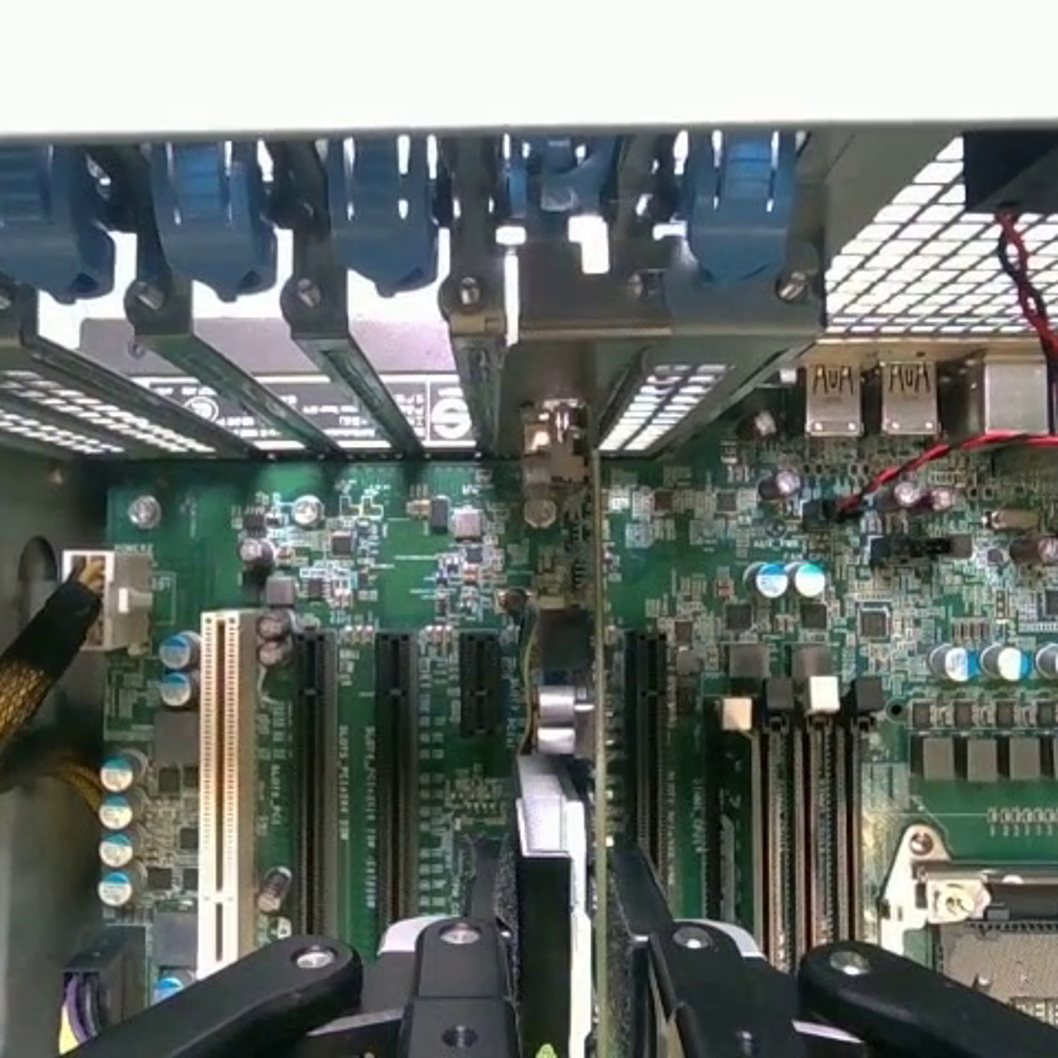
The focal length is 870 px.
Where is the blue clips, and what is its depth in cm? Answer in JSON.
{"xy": [362, 210], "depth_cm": 9.7}
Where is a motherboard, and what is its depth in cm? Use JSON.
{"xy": [843, 640], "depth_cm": 21.5}
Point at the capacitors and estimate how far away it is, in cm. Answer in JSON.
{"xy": [785, 578], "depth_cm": 21.0}
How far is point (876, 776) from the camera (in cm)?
21.3
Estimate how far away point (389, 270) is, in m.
0.103
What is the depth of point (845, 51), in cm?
6.7
